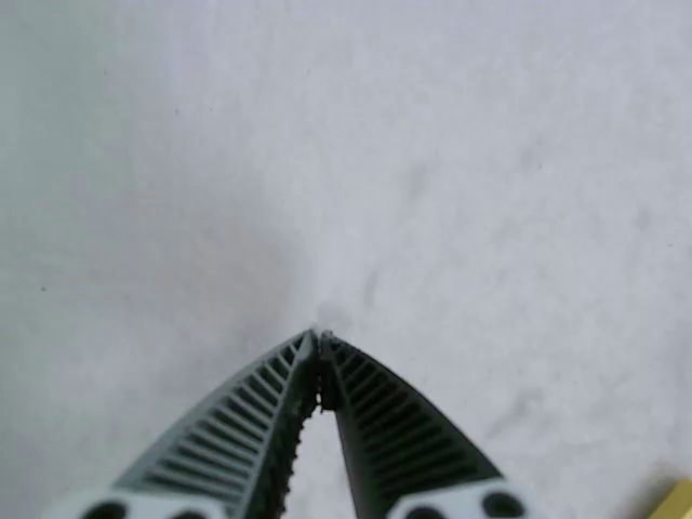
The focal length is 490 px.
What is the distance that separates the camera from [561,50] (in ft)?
0.45

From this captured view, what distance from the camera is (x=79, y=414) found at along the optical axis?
0.506 ft

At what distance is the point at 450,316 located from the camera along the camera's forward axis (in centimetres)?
14.6

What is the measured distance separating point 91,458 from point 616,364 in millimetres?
164

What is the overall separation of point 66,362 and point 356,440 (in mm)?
105

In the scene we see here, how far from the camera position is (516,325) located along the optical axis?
145 mm

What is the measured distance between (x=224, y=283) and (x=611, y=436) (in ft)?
0.41

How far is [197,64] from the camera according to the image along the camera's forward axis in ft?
0.47

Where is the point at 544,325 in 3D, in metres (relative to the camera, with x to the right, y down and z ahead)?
(0.059, 0.020, 0.145)

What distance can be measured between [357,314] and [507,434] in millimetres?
58

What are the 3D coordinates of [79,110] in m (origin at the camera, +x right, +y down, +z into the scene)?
(-0.079, -0.044, 0.146)

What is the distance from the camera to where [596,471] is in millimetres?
149

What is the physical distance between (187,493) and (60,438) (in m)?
0.10

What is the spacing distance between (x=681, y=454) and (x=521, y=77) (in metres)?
0.12

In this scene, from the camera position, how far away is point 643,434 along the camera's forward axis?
0.481 feet

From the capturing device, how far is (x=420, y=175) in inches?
5.61

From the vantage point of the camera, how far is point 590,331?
144 millimetres

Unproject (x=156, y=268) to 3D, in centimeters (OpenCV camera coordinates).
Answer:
(-5.7, 0.3, 14.9)
